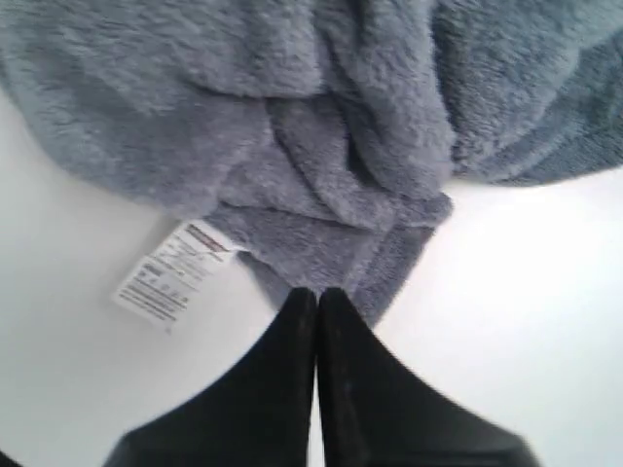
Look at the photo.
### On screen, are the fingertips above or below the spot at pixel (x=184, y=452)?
above

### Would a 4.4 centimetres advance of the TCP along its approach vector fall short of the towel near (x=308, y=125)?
yes

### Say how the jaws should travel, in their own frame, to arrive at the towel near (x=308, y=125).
0.1 centimetres to the left, then 4.0 centimetres up, then 8.9 centimetres forward

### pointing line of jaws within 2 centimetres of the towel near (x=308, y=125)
no

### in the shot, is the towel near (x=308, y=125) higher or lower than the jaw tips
higher

